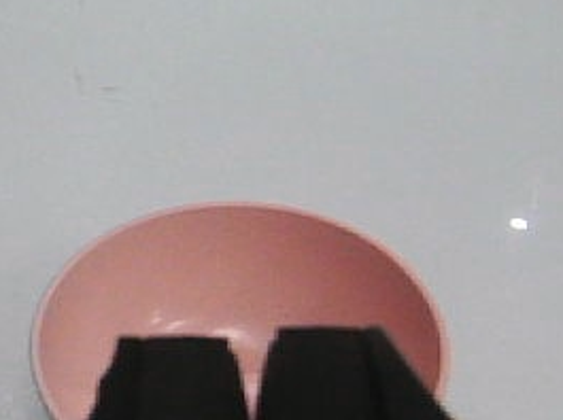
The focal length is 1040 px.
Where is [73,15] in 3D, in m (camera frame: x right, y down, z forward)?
(-0.130, -0.121, 0.641)

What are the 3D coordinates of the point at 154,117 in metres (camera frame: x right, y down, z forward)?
(-0.068, -0.049, 0.553)

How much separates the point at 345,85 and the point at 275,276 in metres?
0.217

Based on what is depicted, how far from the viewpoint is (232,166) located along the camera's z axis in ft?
1.713

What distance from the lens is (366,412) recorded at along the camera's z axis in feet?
0.340

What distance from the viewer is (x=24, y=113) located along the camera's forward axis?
1.798 ft

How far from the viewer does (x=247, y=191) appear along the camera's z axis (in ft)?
1.657

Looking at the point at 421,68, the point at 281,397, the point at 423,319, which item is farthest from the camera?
the point at 421,68

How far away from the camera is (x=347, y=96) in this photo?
0.584 meters

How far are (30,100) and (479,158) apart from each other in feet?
0.786

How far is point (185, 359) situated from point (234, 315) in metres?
0.298

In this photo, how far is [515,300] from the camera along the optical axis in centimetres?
45.7

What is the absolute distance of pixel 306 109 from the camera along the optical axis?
569 mm

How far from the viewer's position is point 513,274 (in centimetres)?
47.0

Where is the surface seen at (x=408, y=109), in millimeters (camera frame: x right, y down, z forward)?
(70, -56, 576)

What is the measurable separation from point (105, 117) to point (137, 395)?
18.07 inches

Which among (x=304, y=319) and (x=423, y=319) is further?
(x=304, y=319)

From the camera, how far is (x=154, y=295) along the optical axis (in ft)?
1.317

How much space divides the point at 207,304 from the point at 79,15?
11.79 inches

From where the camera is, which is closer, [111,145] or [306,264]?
[306,264]

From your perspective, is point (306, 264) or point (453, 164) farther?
point (453, 164)

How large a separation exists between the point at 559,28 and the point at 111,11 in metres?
0.284

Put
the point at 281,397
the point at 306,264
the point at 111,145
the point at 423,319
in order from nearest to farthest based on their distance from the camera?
the point at 281,397 < the point at 423,319 < the point at 306,264 < the point at 111,145
